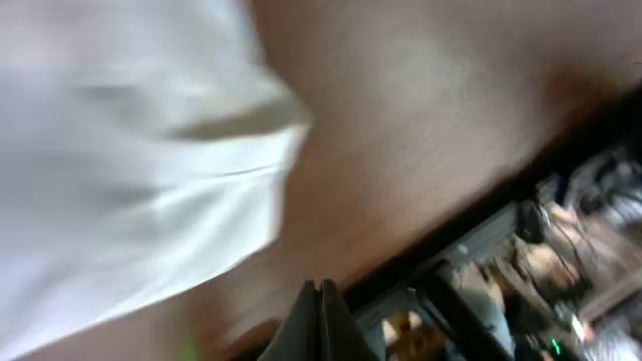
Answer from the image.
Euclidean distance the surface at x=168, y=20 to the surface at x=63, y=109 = 1.9 inches
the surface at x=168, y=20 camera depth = 4.4 inches
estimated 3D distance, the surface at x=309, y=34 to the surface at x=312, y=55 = 0.4 inches
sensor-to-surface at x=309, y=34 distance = 5.3 inches
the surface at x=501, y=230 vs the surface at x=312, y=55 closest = The surface at x=312, y=55
